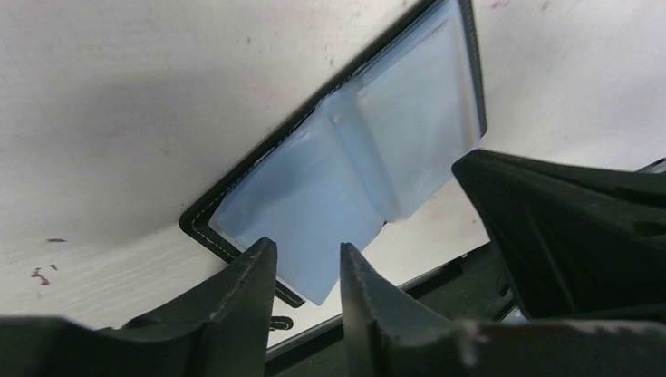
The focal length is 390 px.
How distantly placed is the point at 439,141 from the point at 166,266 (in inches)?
5.71

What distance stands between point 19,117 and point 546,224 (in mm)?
187

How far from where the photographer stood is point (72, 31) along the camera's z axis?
0.105m

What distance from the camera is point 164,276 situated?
0.165 metres

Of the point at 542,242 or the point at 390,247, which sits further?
the point at 390,247

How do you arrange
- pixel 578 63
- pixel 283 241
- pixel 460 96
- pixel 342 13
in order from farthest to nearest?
pixel 578 63, pixel 460 96, pixel 283 241, pixel 342 13

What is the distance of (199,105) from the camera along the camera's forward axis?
0.446 ft

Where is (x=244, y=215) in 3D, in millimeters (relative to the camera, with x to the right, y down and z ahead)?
(-36, 11, 158)

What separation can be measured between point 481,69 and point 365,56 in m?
0.080

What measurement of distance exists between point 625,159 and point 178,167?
0.505 meters

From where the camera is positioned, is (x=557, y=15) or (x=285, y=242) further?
(x=557, y=15)

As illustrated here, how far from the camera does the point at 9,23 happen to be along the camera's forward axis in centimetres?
9.6

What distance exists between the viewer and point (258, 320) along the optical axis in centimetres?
10.4

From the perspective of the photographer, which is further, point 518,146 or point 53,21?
point 518,146

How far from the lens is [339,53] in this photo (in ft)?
0.521

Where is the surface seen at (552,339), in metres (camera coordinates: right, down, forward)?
(0.018, 0.012, 0.032)

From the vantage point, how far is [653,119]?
43.7 cm

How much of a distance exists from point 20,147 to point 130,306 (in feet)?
0.267

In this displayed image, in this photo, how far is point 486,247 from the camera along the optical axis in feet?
1.190

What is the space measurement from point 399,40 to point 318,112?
1.78 inches

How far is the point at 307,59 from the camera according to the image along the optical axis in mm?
152

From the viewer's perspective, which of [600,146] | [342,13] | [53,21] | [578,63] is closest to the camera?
[53,21]

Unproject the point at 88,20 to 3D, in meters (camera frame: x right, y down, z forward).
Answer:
(-0.067, -0.046, 0.106)
